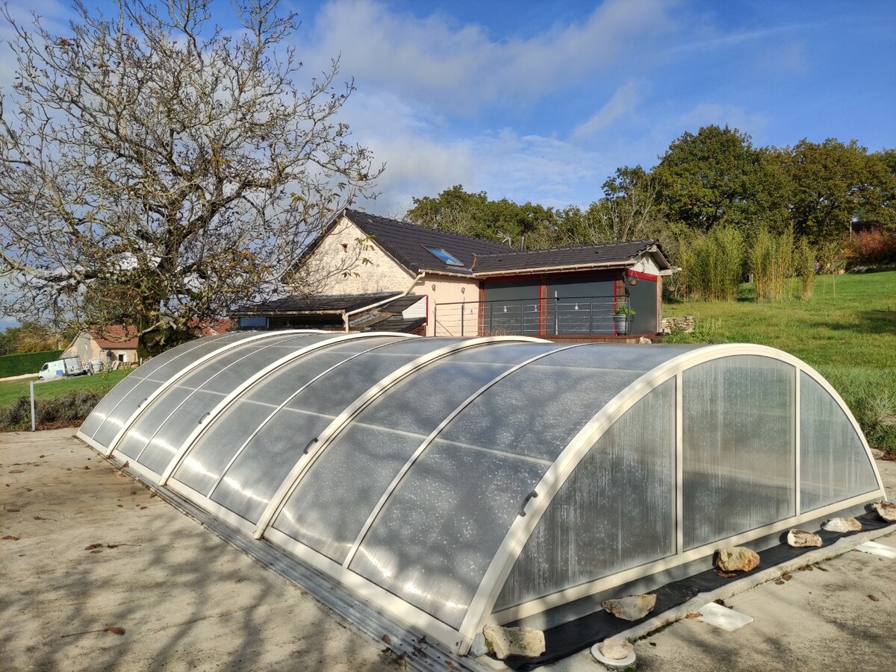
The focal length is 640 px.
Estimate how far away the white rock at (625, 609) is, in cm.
427.7
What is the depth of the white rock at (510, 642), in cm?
369.9
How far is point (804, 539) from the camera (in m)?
5.93
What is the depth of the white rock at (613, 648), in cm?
377.3
